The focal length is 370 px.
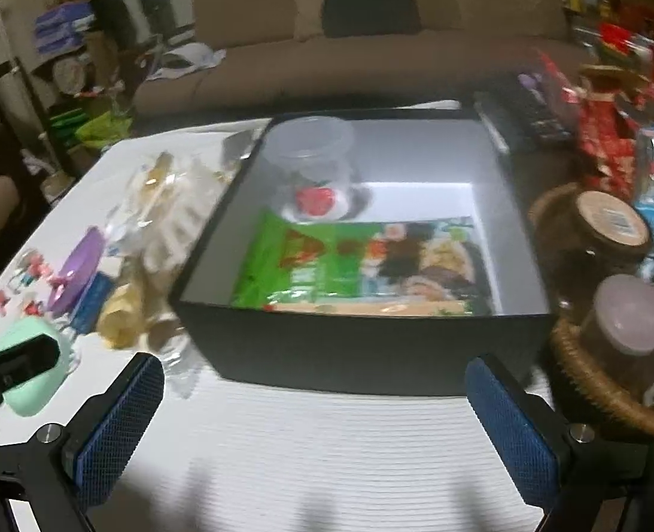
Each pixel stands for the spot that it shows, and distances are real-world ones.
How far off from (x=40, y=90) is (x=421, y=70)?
1.950 m

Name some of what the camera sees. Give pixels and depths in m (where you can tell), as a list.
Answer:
- clear plastic cup (314, 169)
- black box (371, 348): 0.258 m
- wicker basket (616, 387): 0.207 m

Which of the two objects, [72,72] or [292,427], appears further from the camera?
[72,72]

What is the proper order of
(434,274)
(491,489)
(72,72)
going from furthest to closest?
1. (72,72)
2. (434,274)
3. (491,489)

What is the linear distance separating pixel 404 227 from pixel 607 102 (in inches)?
12.04

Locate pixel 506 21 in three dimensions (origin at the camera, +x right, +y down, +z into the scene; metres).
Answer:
(0.771, -1.013, 1.177)

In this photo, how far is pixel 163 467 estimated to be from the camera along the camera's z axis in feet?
0.922

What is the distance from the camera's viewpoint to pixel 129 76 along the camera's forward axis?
1189 millimetres

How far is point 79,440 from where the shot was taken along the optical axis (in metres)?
0.066

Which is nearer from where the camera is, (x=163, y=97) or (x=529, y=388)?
(x=529, y=388)

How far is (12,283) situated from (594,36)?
3.701ft

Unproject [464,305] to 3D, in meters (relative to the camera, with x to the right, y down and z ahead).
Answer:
(0.140, 0.041, 0.360)

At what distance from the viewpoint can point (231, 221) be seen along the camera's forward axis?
36.4 centimetres

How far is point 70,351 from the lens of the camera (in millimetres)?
370

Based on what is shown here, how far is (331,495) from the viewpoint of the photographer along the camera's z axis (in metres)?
0.257

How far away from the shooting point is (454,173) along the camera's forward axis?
1.654 feet

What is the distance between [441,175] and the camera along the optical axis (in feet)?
1.678

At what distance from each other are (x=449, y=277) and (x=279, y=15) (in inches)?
58.76
